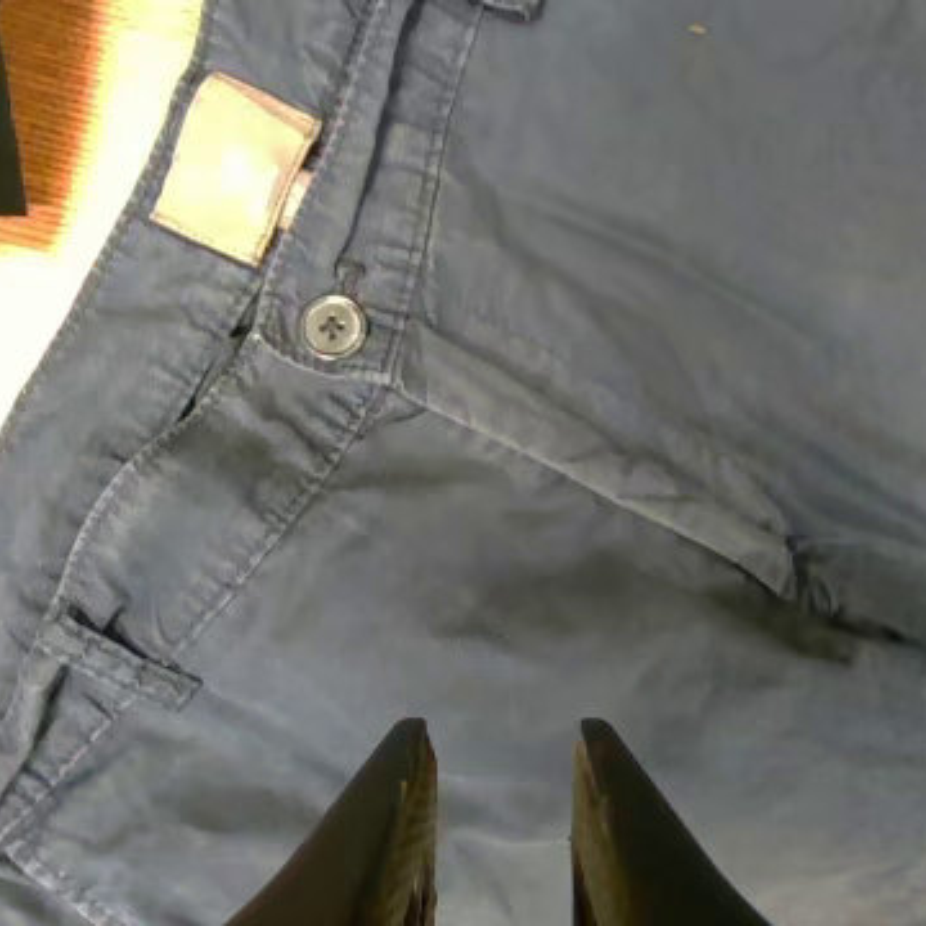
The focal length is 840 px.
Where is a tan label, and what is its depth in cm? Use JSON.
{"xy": [248, 137], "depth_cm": 21.8}
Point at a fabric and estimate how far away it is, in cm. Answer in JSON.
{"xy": [798, 464], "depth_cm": 26.5}
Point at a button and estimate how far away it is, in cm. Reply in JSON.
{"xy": [335, 320], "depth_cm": 22.8}
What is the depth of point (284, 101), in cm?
21.8
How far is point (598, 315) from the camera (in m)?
0.245
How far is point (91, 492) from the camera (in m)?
0.224
